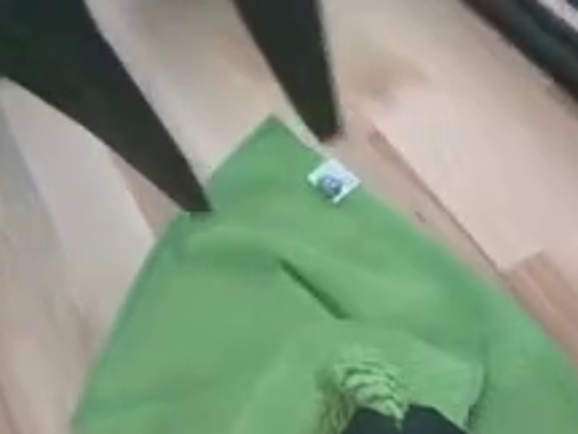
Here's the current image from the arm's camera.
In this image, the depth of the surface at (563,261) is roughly 40.1 cm.
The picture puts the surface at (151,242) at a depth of 45.0 cm.
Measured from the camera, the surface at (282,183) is 45.1 cm away.
